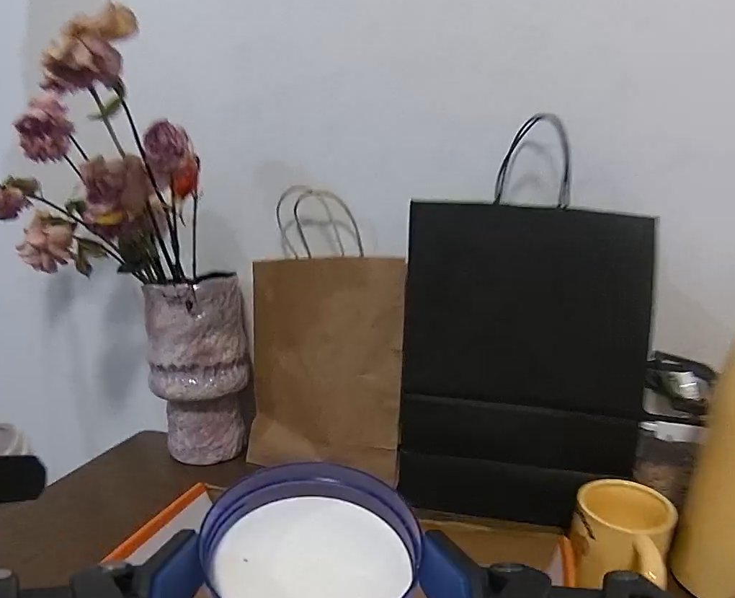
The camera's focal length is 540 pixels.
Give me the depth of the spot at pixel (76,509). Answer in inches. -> It's 20.3 in away.
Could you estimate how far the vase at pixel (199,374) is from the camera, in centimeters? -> Around 62.2 cm.
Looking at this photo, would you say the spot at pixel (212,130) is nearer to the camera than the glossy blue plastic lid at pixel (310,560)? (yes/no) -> no
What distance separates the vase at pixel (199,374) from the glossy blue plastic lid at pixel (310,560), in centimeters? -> Approximately 52.8 cm.
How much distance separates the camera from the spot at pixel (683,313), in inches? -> 21.8 in.
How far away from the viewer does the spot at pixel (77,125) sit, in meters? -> It's about 0.750 m away.
